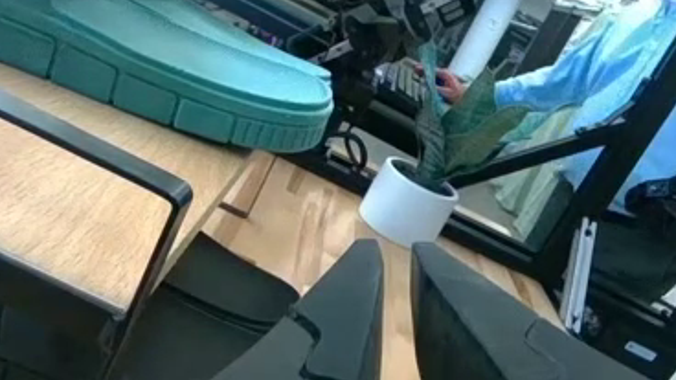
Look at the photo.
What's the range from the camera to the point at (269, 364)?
0.063 metres
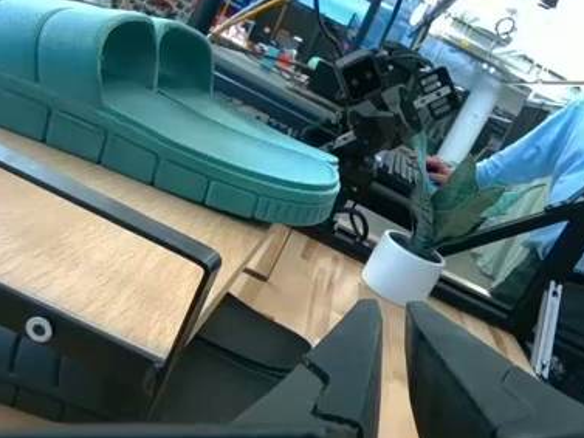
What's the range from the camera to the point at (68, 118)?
0.253 metres
